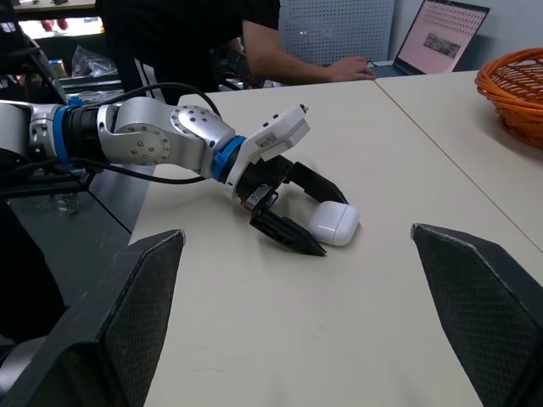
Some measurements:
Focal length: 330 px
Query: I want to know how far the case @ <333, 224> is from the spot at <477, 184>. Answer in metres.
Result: about 0.192 meters
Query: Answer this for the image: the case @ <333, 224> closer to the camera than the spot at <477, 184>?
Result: yes
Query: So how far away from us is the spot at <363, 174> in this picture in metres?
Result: about 0.410 meters
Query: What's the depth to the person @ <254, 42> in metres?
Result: about 0.861 meters
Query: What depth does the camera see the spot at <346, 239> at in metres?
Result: about 0.318 meters
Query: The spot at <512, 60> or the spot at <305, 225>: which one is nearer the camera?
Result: the spot at <305, 225>
